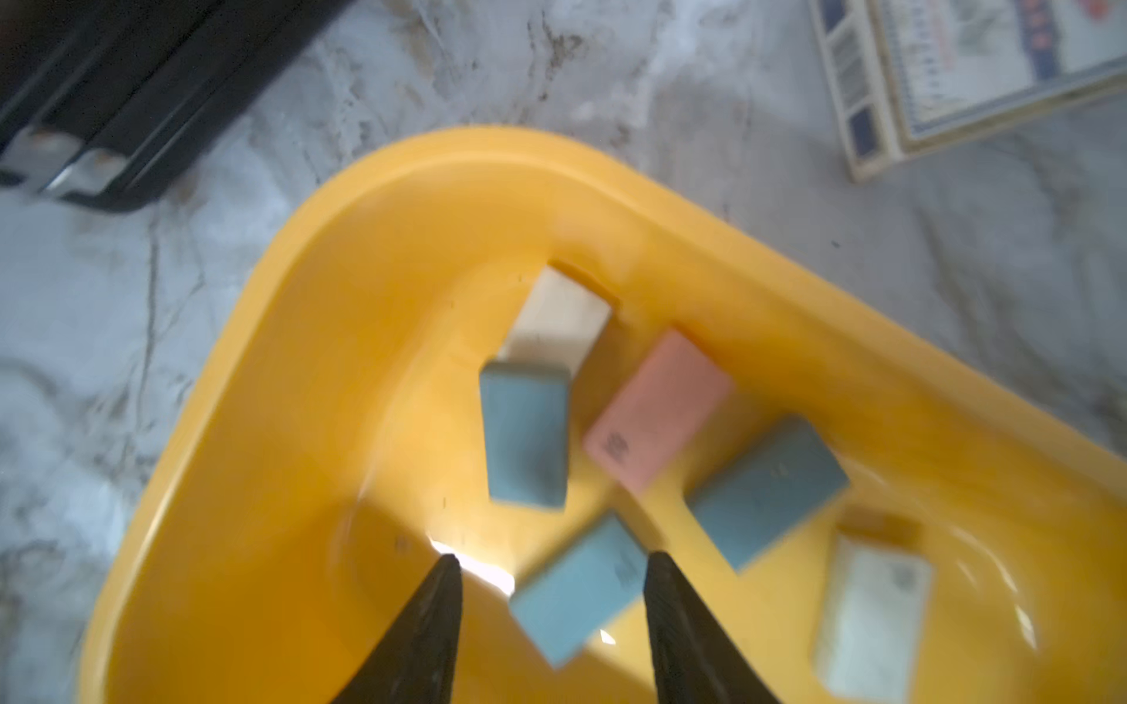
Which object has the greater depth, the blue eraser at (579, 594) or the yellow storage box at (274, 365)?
the blue eraser

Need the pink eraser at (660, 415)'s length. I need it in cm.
4.4cm

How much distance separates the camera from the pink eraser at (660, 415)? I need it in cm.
11.8cm

